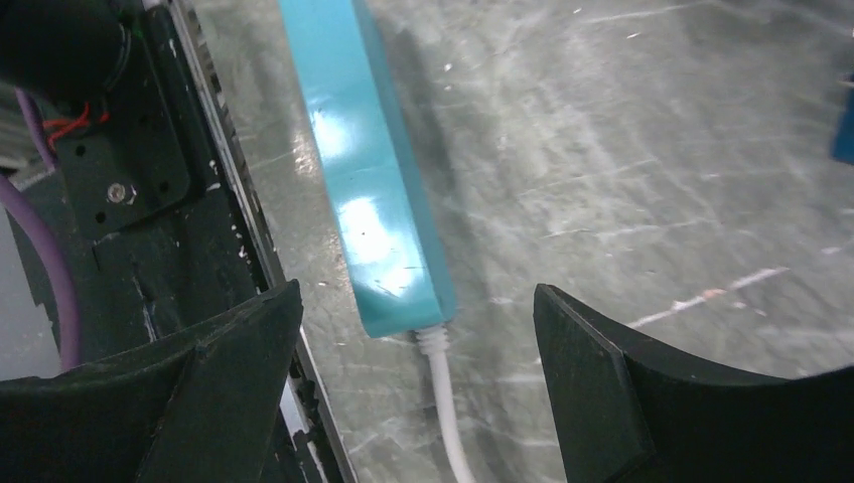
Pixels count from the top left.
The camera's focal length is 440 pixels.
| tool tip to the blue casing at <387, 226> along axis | 1.2 inches |
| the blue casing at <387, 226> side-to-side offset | 0.5 inches left |
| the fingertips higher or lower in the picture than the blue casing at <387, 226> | lower |
